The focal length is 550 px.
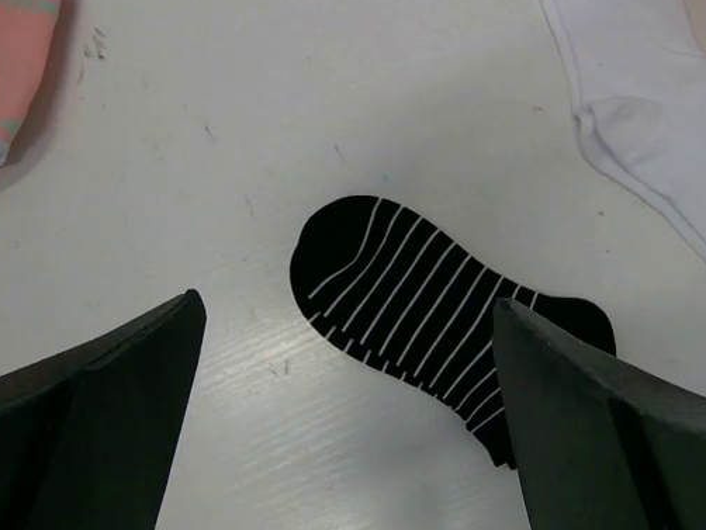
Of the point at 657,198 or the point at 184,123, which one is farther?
the point at 184,123

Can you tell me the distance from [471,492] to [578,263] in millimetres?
143

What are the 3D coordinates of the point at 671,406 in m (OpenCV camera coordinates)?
(0.046, 0.020, 0.078)

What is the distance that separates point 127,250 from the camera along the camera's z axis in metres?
0.348

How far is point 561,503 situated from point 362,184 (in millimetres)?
261

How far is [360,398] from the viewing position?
0.319 meters

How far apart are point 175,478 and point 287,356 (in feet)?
0.310

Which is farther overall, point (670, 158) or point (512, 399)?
point (670, 158)

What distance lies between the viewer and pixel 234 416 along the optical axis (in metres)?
0.325

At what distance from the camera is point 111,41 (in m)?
0.374

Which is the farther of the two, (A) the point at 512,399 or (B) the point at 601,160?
(B) the point at 601,160

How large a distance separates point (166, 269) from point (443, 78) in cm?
21.2

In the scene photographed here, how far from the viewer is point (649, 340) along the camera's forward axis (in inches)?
12.08

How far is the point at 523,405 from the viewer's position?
0.395ft

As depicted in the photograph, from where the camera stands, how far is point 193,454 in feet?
1.061

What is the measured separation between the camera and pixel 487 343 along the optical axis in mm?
312

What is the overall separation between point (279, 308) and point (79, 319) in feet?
0.413

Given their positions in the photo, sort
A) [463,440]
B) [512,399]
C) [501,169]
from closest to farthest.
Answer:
1. [512,399]
2. [463,440]
3. [501,169]

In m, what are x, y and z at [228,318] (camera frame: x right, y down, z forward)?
(-0.075, 0.032, 0.335)

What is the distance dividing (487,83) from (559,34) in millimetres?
55

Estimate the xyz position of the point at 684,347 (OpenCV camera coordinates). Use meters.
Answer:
(0.186, 0.047, 0.304)

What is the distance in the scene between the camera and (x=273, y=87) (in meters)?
0.356

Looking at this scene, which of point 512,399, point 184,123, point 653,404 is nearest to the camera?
point 653,404
